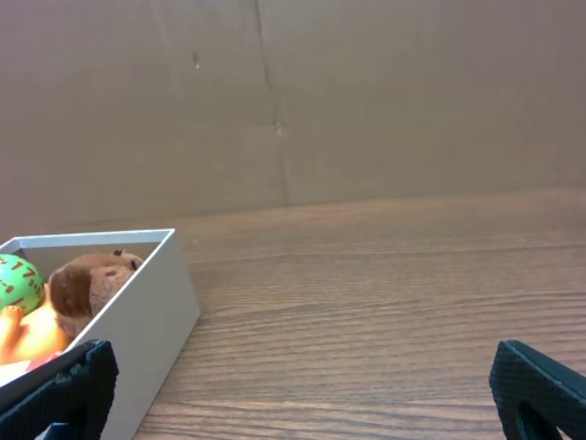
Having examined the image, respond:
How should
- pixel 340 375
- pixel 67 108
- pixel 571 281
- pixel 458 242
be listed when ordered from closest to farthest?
pixel 340 375 < pixel 571 281 < pixel 458 242 < pixel 67 108

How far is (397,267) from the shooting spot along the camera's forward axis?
1.484ft

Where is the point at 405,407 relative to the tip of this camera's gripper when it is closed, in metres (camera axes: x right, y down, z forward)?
(0.082, 0.103, 0.194)

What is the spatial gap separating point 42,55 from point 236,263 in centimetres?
43.0

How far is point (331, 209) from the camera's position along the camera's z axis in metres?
0.621

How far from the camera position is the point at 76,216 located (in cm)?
71.0

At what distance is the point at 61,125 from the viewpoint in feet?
2.075

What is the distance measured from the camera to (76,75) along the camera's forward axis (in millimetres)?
594

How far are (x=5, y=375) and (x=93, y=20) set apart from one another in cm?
47.7

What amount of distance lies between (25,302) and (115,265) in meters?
0.095

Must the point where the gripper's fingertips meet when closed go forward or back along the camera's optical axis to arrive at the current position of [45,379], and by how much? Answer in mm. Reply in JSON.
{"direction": "back", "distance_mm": 22}

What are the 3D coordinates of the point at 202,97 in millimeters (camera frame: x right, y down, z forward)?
(-134, -182, 587)

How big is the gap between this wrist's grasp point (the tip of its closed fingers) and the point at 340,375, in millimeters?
251

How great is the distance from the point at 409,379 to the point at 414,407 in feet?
0.084

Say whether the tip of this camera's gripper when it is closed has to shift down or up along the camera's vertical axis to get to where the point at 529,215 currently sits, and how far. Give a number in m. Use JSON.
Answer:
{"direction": "up", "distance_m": 0.040}

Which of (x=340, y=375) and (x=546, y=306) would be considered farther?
(x=546, y=306)

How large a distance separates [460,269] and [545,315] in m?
0.096

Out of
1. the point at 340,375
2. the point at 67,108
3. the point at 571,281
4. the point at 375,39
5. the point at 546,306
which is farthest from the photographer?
the point at 67,108

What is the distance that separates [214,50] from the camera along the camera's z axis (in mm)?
556

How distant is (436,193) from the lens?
24.09 inches

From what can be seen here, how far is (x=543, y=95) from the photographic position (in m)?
0.531

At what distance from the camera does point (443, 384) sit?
30.3 centimetres

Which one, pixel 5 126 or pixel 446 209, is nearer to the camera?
pixel 446 209

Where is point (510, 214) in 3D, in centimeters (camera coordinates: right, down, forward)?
(29.3, -0.7, 52.5)

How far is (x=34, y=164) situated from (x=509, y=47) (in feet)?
2.463

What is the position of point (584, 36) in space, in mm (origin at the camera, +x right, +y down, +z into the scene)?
(372, -235, 495)

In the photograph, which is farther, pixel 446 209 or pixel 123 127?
pixel 123 127
